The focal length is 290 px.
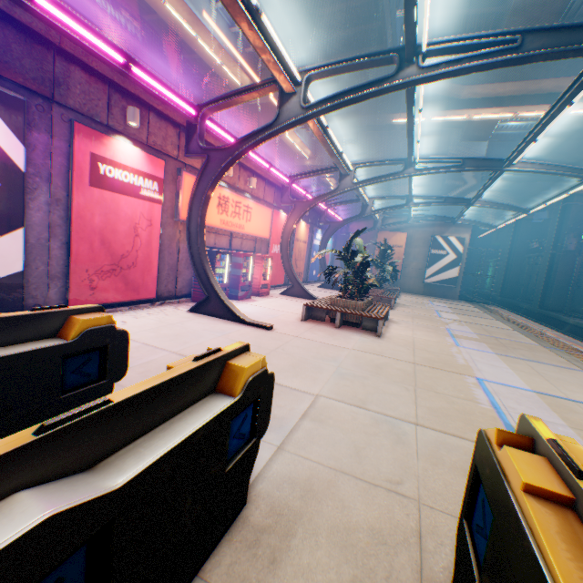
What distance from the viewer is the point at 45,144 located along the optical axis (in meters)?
6.22

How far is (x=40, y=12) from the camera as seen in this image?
196 inches

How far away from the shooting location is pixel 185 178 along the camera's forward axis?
31.6 ft

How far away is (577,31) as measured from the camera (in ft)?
18.0

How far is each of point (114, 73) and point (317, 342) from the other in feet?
27.5

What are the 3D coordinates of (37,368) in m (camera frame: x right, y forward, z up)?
(-2.24, 2.57, -0.68)

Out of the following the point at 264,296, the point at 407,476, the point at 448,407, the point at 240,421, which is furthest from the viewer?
the point at 264,296

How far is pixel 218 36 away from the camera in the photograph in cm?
1680

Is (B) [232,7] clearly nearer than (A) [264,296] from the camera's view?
Yes

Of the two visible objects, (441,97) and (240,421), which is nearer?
(240,421)

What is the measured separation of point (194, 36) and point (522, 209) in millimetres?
21582

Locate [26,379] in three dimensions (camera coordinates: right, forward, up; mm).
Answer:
(-2273, 2504, -755)

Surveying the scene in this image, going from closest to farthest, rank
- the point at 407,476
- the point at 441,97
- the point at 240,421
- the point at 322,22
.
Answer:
the point at 240,421 → the point at 407,476 → the point at 322,22 → the point at 441,97

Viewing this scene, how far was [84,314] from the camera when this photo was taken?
3041 millimetres

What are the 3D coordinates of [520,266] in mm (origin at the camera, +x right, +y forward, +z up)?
(31069, 39531, 3397)

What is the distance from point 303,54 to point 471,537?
2165 cm

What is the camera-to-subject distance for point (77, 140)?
6.67 m

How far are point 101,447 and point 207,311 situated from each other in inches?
315

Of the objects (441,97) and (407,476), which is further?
(441,97)

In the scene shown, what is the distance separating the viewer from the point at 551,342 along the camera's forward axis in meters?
12.0

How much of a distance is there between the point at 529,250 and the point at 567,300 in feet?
68.9

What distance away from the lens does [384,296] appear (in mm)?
15750

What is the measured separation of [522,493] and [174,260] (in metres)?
10.4
